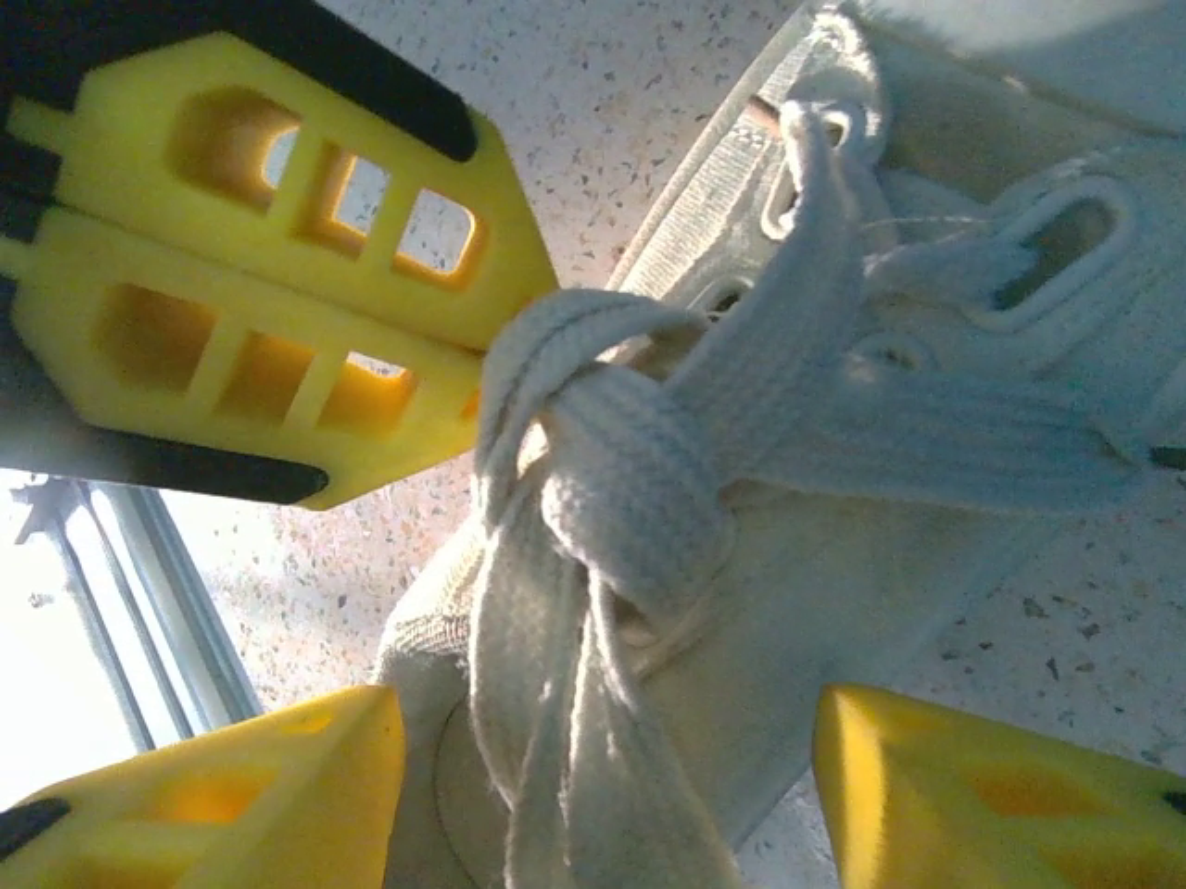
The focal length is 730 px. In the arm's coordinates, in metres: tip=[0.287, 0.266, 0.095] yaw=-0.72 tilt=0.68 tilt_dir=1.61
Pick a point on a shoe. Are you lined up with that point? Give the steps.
Shoe: pixel (895, 360)
Spot straight below the gripper: (606, 721)
Offset right in the picture ~ 0.033 m
Offset up in the picture ~ 0.046 m
Picture right, in the arm's axes = (cos(yaw), sin(yaw)) = (cos(-0.72), sin(-0.72)) = (0.752, -0.659)
Picture up, in the arm's axes = (-sin(yaw), cos(yaw)) = (0.659, 0.752)
Move = offset right * picture right + offset up * picture up = 0.033 * (0.752, -0.659) + 0.046 * (0.659, 0.752) = (0.055, 0.013) m
Goal = tip + move = (0.287, 0.266) + (0.055, 0.013) = (0.342, 0.279) m
Length of the move = sqrt(0.055**2 + 0.013**2) = 0.057 m
Lined up (within 0.02 m)? 0.057 >= 0.02, so no
